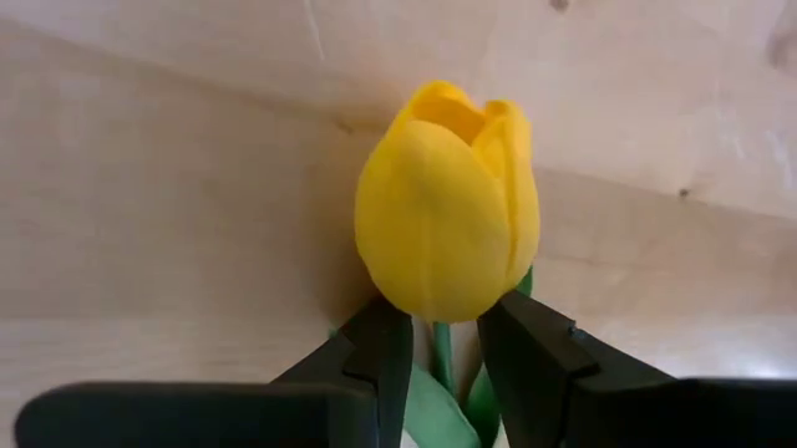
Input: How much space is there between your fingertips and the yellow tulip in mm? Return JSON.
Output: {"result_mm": 44}
